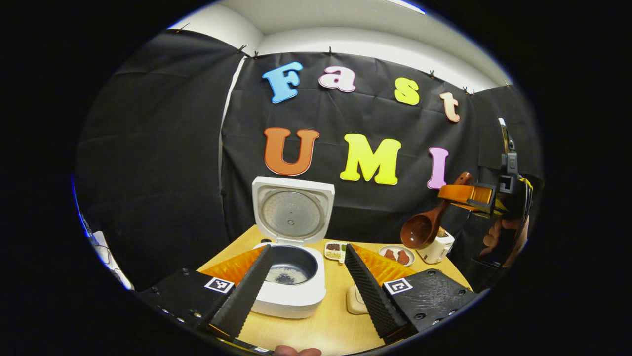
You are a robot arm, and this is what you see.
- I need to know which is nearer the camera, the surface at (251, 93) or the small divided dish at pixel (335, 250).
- the small divided dish at pixel (335, 250)
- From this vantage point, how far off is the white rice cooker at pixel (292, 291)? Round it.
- 25 cm
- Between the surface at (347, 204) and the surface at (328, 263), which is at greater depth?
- the surface at (347, 204)
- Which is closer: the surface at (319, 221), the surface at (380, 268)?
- the surface at (380, 268)
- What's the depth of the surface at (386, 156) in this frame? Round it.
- 79 cm
